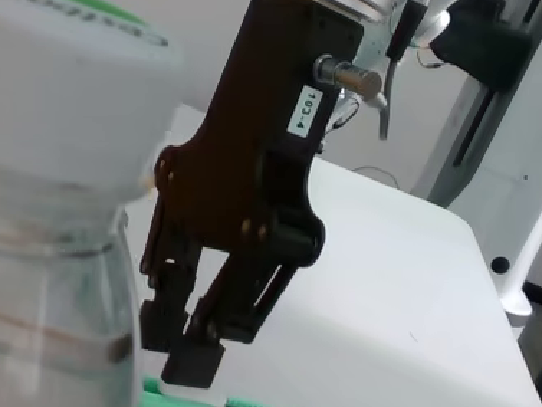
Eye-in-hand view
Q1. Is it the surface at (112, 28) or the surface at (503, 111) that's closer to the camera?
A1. The surface at (112, 28).

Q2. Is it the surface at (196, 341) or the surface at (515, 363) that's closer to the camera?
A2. The surface at (196, 341).

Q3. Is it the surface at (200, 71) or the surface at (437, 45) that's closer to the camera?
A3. The surface at (200, 71).

